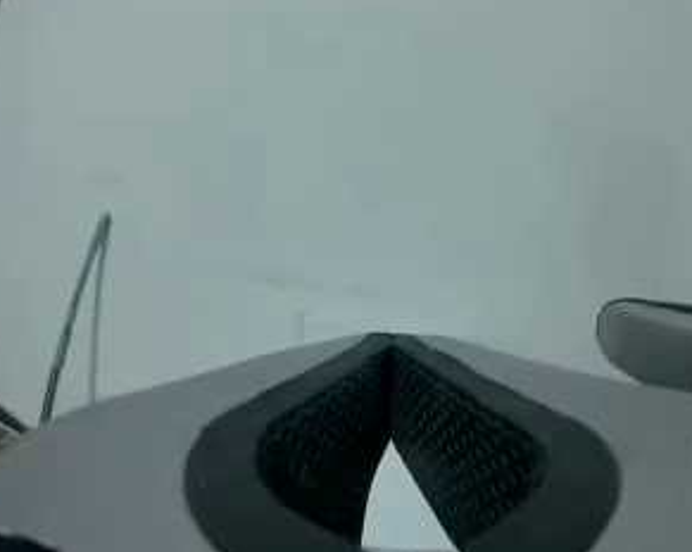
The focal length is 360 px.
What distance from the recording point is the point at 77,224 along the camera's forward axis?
32.63 inches

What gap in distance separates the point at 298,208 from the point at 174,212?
29.0 centimetres

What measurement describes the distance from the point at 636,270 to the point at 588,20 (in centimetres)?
52.3

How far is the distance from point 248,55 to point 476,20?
474mm

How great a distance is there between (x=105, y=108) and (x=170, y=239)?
366 mm

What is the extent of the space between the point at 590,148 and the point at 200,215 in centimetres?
80.8

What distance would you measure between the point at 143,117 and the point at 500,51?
789mm

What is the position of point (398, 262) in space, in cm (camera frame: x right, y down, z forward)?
(9.9, -2.3, 69.0)

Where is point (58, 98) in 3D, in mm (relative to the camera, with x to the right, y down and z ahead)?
(-792, -411, 756)

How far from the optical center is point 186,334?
2.727 feet

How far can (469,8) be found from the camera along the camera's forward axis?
20.72 inches

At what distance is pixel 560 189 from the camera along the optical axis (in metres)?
0.59

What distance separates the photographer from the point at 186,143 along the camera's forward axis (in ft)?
2.33

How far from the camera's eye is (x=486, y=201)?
0.63 meters

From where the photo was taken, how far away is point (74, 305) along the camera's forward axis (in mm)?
822

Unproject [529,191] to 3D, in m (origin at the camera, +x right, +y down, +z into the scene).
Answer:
(0.343, -0.144, 0.608)

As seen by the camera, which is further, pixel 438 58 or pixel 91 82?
pixel 91 82

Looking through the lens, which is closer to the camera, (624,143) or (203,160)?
(624,143)

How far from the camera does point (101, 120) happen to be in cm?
74.1

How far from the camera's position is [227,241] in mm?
748

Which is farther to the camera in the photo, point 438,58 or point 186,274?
point 186,274
